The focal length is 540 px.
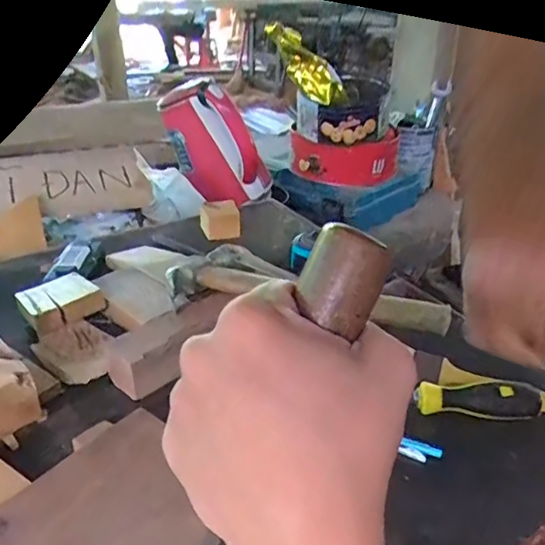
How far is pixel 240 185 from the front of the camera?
95.8 centimetres

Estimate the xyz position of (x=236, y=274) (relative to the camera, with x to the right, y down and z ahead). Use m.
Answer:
(-0.036, 0.002, 0.537)

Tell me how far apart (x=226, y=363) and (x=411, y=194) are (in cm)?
96.5

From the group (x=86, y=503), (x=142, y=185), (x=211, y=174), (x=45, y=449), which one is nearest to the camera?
(x=86, y=503)

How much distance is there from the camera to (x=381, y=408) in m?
0.191

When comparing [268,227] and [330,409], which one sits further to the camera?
[268,227]

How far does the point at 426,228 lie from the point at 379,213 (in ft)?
0.346

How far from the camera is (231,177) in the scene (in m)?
0.952

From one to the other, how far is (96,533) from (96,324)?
0.247 m

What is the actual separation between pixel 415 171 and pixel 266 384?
971 mm

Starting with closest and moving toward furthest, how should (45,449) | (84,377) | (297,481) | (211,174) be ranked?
(297,481) < (45,449) < (84,377) < (211,174)

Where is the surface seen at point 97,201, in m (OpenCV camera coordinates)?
(-0.269, -0.109, 0.831)

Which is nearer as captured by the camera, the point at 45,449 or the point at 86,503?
the point at 86,503

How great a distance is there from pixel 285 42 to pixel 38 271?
54.6cm

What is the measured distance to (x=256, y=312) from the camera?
19.6 cm

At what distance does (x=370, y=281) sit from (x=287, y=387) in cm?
5.4

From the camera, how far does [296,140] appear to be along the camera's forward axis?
3.343ft

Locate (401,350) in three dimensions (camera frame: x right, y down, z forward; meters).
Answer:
(0.050, 0.030, 0.212)

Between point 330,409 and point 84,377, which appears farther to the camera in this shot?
point 84,377

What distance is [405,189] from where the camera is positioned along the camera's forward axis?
1.081 m

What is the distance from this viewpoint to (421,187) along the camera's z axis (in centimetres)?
110.1

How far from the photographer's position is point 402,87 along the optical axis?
1079 millimetres

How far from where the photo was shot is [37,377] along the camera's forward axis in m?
0.481
